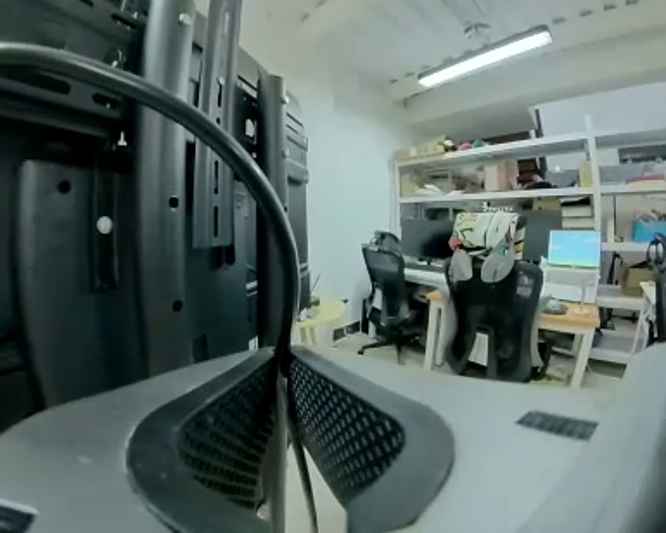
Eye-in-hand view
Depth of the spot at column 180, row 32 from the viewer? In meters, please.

about 0.157 meters

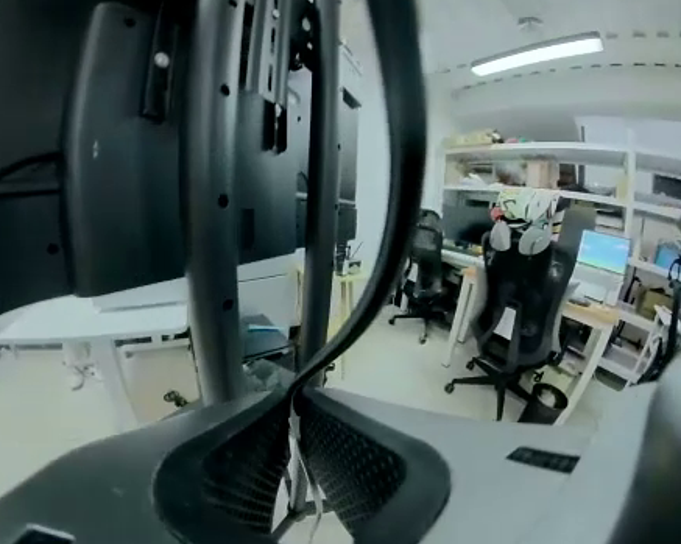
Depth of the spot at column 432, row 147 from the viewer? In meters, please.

about 2.847 meters

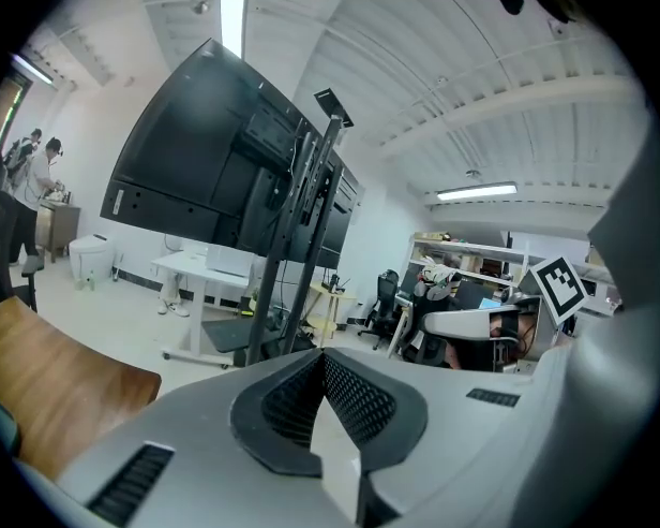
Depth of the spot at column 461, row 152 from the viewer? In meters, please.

about 1.688 meters

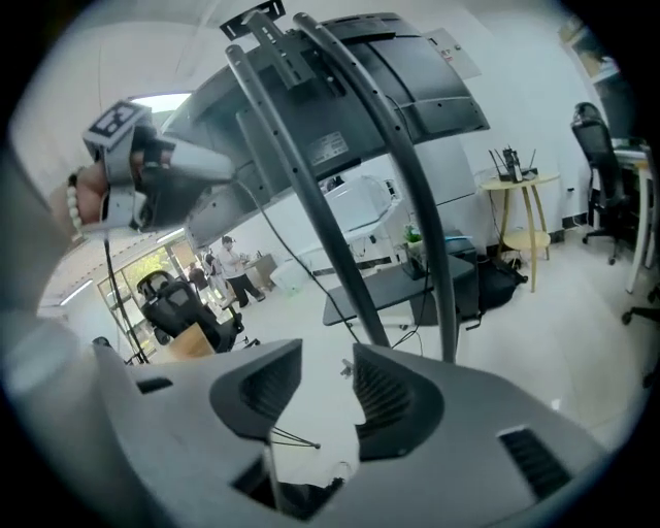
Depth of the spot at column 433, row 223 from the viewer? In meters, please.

about 0.284 meters

